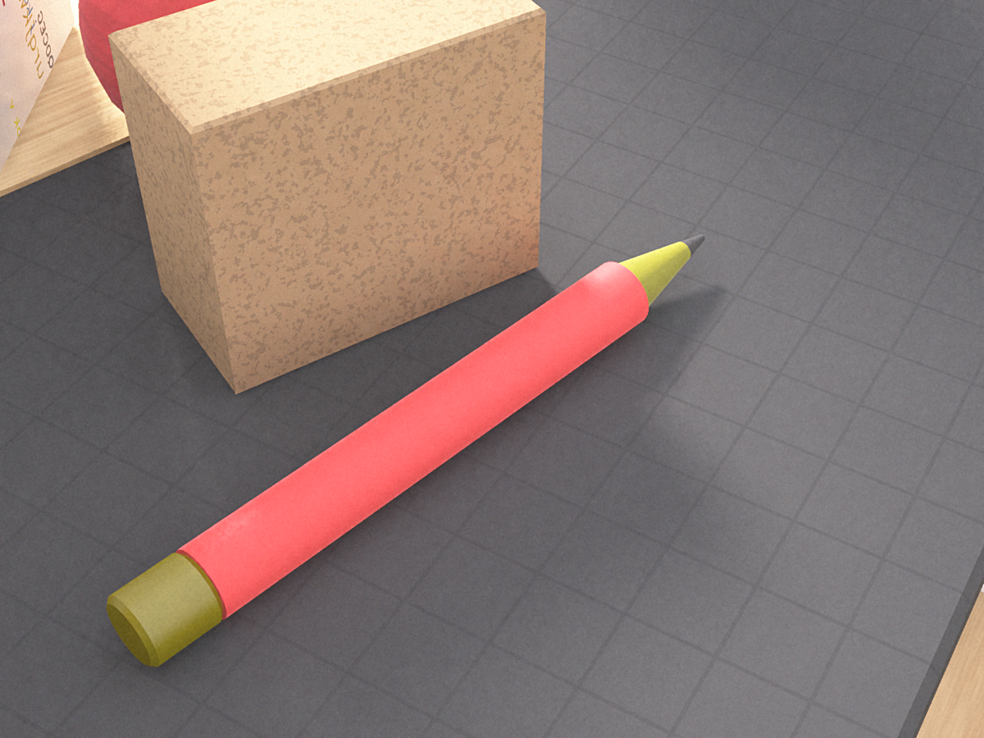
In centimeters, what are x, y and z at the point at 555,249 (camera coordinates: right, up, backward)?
(1.4, 2.6, -31.8)

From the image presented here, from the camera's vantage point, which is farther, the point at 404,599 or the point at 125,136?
the point at 125,136

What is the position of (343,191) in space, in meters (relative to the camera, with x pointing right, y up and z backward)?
(-0.027, 0.033, -0.269)

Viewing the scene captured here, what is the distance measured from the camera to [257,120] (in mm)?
248

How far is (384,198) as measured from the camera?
0.28 meters

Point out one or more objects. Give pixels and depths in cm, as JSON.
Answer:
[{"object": "marker", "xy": [383, 458], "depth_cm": 25.8}]

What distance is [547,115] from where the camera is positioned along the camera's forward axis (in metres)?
0.35

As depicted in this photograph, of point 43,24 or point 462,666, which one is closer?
point 462,666

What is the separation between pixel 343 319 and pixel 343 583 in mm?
59

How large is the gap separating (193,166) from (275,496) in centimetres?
5.8

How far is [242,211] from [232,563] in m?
0.06

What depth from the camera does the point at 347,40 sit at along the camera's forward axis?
0.26 metres

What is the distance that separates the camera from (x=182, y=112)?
0.805 feet

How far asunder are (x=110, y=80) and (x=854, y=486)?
0.18 metres

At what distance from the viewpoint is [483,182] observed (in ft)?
0.94

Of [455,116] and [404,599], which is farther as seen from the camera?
[455,116]

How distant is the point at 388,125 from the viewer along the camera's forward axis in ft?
0.87

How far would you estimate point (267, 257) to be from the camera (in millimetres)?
268
